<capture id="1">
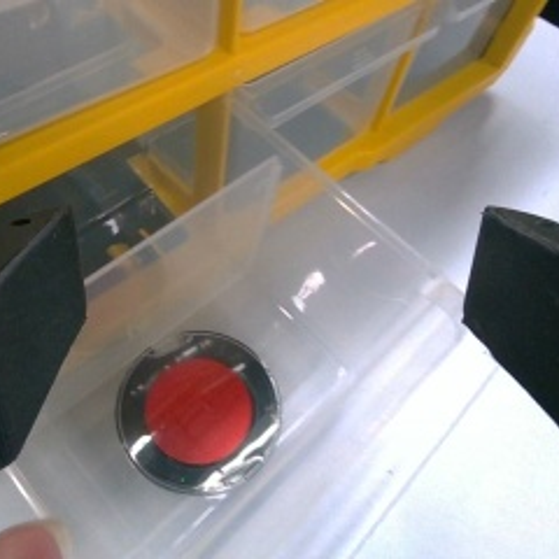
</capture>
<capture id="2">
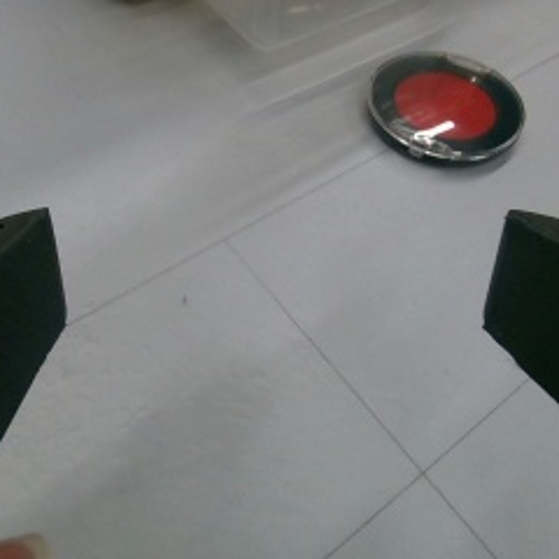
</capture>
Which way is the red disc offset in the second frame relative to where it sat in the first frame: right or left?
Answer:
right
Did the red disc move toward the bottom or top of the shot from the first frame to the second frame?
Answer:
top
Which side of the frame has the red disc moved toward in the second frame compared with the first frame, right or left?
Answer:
right
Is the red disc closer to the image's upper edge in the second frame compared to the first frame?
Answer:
yes
